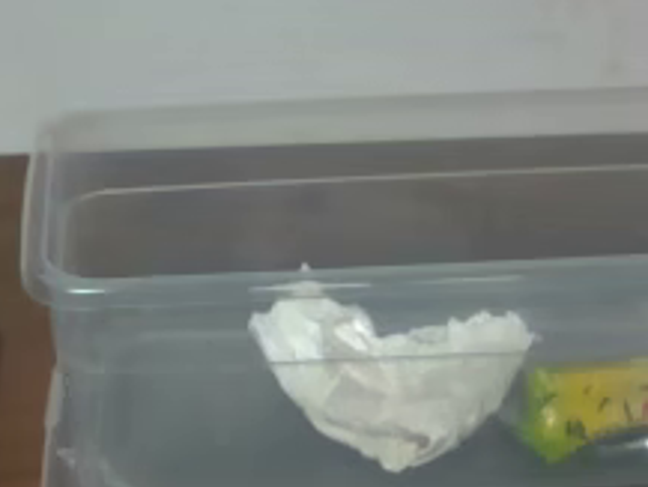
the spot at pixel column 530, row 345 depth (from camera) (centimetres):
31.4
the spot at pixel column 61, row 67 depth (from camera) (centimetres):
56.9
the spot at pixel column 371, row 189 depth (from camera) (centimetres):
41.4
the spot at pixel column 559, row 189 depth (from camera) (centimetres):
43.5
